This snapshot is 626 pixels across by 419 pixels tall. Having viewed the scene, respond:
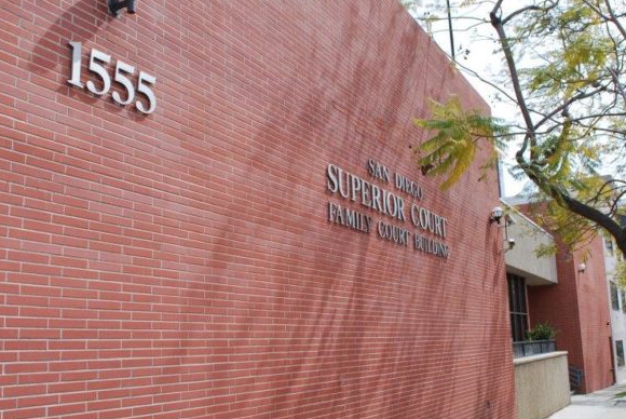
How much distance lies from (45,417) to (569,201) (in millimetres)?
10722

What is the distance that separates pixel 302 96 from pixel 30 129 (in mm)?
4198

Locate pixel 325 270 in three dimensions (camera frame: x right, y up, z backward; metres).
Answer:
(0.16, -0.78, -8.50)

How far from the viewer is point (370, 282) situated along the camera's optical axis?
9566mm

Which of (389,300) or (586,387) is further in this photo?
(586,387)

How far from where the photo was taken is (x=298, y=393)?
766 cm

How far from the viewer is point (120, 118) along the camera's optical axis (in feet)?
18.9

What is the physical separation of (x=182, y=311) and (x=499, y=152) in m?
7.88

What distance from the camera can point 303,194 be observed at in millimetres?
8284

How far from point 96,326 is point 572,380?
25000mm

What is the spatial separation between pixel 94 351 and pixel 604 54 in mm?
8940

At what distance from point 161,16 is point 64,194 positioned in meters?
2.13

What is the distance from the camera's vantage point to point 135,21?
6090 millimetres

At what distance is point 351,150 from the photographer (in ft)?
31.7

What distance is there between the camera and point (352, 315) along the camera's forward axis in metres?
8.96

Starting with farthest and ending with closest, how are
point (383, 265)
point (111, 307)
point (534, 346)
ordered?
point (534, 346)
point (383, 265)
point (111, 307)

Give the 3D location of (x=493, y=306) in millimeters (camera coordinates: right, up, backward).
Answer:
(3998, -2135, -14611)

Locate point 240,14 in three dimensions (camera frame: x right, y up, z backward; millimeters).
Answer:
(-809, 2169, -7566)

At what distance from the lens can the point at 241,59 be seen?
7.46 meters

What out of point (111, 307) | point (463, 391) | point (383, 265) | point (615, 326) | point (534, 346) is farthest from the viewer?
point (615, 326)

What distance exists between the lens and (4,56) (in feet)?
16.1

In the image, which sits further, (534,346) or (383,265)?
(534,346)

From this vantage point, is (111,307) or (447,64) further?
(447,64)
